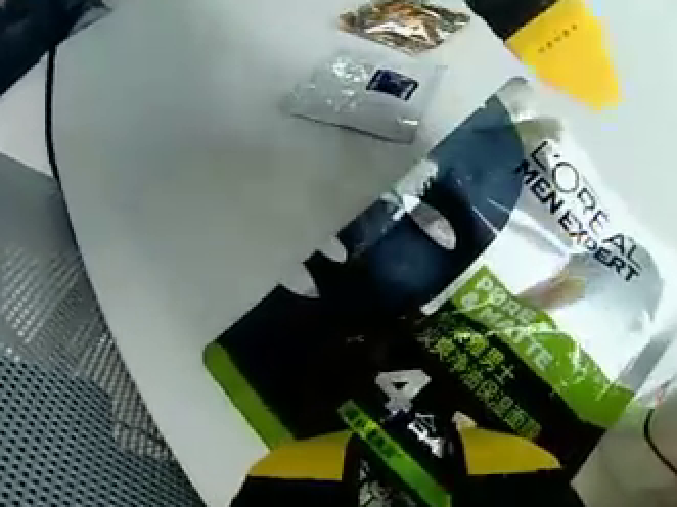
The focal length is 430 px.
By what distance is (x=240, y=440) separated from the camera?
0.13 m

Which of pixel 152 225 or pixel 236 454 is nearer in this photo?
pixel 236 454

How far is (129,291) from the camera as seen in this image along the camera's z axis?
0.519 ft

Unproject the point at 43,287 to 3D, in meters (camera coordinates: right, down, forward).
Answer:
(-0.139, 0.016, 0.168)

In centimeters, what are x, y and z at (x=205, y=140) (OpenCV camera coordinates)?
(-6.5, -5.3, 19.6)

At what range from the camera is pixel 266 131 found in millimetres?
194

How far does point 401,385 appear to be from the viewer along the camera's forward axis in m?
0.13

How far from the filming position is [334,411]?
12.8 centimetres

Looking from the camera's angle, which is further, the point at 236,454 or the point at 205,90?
the point at 205,90

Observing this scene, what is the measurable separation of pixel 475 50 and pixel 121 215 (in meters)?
0.20

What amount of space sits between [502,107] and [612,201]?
0.203 feet

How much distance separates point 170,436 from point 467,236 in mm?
125

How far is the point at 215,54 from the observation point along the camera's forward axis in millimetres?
235

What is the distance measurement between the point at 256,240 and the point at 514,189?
0.10 m

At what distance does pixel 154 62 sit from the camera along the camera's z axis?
0.24 metres

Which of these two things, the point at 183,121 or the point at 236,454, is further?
the point at 183,121

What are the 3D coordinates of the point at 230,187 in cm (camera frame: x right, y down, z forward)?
(-4.7, -2.8, 17.9)

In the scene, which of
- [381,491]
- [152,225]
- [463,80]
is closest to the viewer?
[381,491]

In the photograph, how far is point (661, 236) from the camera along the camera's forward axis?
0.15 metres

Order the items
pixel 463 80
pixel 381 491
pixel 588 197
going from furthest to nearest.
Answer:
pixel 463 80
pixel 588 197
pixel 381 491

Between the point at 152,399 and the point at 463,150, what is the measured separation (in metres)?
0.15

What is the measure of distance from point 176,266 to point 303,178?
63 mm

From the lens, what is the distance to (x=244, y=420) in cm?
13.0
